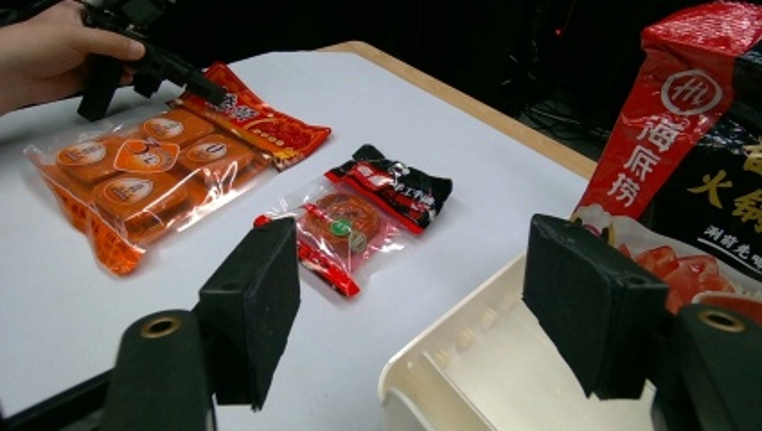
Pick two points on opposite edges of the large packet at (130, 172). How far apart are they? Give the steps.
Physical size ≈ 16.4 cm
Endpoints: (66, 218), (207, 118)
Size in pixels = √((207 − 66)² + (218 − 118)²) = 173 px
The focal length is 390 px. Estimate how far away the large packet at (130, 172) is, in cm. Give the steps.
Distance = focal length × physical size / size in pixels = 390 × 16.4 / 173 = 37.0 cm
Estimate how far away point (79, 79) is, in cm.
41.7
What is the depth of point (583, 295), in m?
0.076
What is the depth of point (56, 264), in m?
0.298
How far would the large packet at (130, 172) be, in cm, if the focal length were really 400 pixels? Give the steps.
Distance = focal length × physical size / size in pixels = 400 × 16.4 / 173 = 37.9 cm
